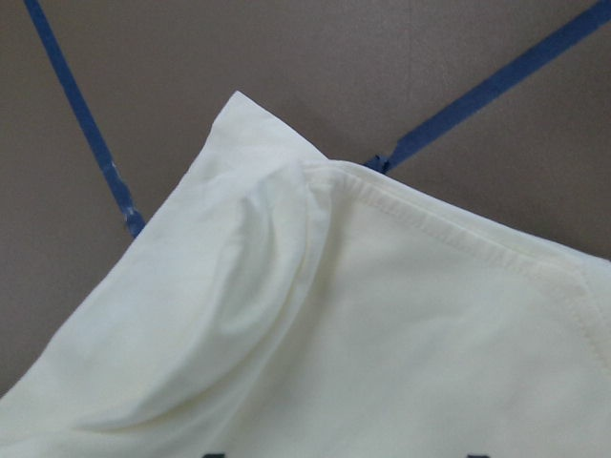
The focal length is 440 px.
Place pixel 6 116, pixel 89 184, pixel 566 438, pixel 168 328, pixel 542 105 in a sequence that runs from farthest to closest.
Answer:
pixel 6 116 → pixel 89 184 → pixel 168 328 → pixel 542 105 → pixel 566 438

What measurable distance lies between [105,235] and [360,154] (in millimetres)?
150

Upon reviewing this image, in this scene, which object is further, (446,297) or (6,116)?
(6,116)

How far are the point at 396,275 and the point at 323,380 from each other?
0.184 ft

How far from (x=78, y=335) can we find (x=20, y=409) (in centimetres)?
5.4

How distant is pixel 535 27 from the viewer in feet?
0.628

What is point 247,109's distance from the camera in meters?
0.224

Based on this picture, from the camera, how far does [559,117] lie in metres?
0.182

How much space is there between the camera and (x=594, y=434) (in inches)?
6.25

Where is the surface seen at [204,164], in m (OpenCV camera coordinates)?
(-0.053, -0.033, 0.228)

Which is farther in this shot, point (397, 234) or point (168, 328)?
point (168, 328)

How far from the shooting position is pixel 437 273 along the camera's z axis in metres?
0.184

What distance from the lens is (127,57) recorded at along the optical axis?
0.265 m

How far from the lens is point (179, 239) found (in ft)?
0.736

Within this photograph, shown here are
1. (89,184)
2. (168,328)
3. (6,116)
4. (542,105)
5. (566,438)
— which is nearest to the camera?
(566,438)

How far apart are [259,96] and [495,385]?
0.570 feet

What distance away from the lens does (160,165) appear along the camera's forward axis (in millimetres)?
244

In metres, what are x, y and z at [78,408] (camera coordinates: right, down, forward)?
(-0.115, 0.091, 0.222)

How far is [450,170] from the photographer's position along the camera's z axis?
193mm

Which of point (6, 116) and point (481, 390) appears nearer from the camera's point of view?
point (481, 390)

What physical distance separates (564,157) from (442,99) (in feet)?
0.185

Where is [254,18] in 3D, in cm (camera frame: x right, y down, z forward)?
(-2.8, -11.4, 24.0)

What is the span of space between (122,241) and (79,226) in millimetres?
33
